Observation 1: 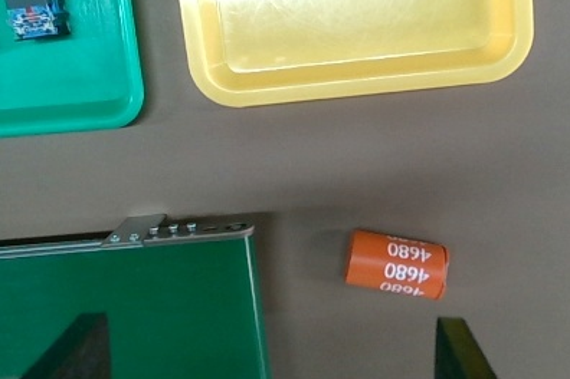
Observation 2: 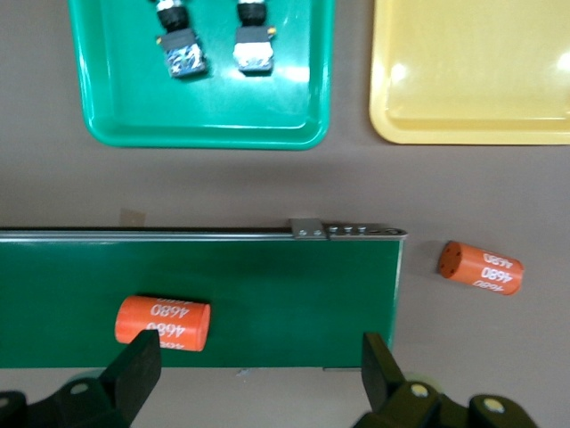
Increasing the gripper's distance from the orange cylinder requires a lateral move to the right.
